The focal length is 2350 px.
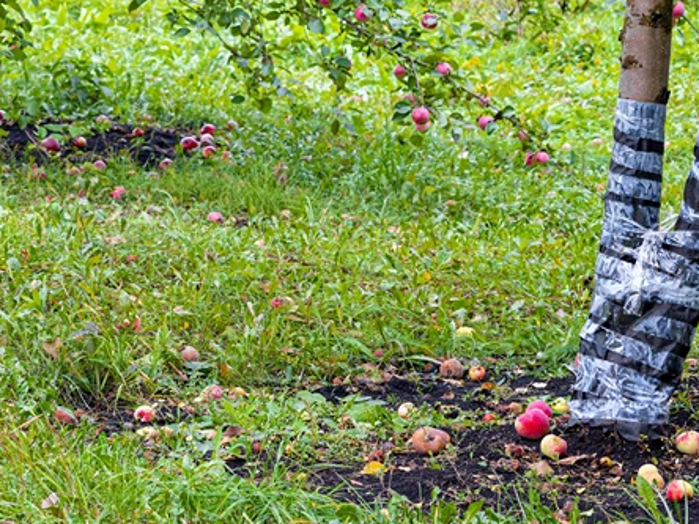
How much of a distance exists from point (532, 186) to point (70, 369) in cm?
492

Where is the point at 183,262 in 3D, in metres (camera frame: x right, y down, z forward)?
(-0.59, 0.00, 8.42)

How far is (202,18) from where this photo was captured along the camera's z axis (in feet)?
32.4

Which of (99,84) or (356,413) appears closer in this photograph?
(356,413)

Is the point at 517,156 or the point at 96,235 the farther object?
the point at 517,156

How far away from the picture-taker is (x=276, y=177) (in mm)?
11119

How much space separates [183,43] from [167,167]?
605cm

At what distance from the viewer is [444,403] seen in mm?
6748

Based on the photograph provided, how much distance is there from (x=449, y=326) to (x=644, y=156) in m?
1.76

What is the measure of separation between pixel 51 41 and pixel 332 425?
10.5 meters

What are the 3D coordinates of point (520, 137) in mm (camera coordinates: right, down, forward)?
(690, -502, 9479)

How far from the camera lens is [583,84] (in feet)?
53.2

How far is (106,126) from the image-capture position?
1163 centimetres

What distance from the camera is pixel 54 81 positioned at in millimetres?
12636

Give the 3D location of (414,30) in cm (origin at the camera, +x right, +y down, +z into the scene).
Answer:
(25, -90, 914)

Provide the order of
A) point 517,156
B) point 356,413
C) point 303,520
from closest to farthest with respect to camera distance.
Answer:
point 303,520 → point 356,413 → point 517,156

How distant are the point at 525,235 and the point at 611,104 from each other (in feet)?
18.4

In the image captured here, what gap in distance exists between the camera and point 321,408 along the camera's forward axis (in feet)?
21.3

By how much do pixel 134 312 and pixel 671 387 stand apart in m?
2.12

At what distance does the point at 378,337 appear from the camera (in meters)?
7.59

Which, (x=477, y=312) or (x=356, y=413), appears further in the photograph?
(x=477, y=312)

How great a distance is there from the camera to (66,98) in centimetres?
1289

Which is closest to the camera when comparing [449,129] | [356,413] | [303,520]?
[303,520]
